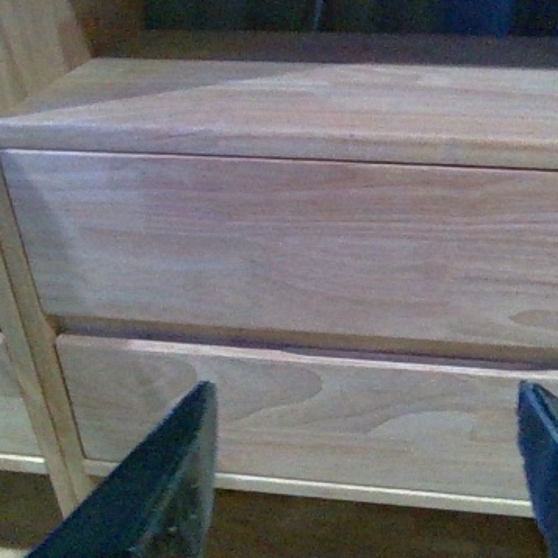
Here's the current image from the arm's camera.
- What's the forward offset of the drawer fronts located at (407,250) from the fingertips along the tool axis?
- Around 27.0cm to go.
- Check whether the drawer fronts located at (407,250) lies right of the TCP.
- Yep.
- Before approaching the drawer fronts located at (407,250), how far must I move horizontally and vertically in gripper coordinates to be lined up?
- It's 5.0cm to the right and 12.0cm down.
